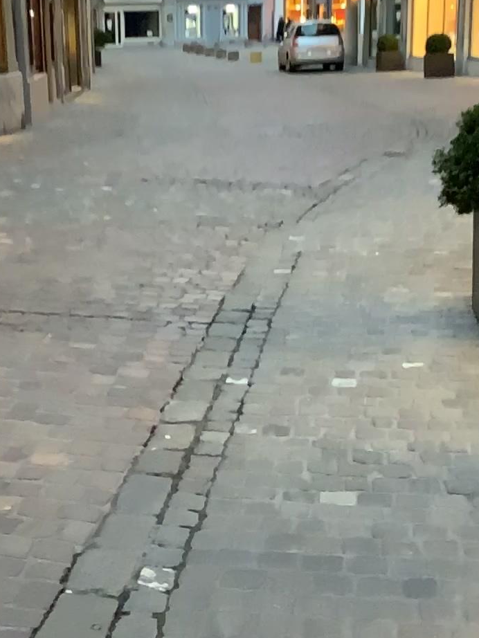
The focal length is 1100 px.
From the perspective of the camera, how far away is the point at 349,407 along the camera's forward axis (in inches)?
147

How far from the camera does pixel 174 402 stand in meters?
3.81

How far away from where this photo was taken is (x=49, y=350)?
4.30 m

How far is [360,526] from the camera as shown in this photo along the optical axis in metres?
2.89

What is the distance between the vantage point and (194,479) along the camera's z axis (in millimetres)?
3196

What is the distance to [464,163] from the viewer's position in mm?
4553

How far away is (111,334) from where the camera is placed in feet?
14.9

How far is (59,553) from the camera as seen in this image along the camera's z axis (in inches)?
108
